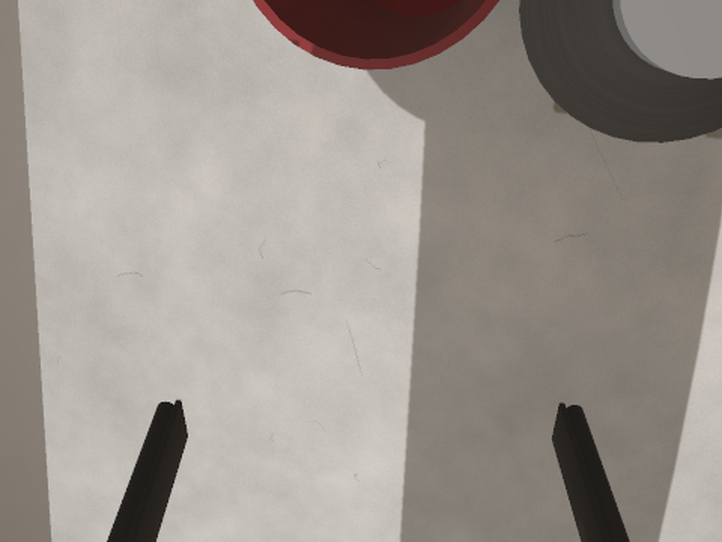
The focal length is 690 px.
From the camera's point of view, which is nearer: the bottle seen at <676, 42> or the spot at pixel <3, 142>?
The bottle seen at <676, 42>.
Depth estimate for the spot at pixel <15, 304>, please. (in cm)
Approx. 128 cm.
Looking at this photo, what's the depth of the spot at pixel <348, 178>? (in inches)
Approx. 12 in.
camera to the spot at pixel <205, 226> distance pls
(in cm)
Approx. 33 cm.
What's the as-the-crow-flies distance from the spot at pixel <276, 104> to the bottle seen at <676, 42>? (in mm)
Approx. 208 mm.
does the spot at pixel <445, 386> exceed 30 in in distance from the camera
No.
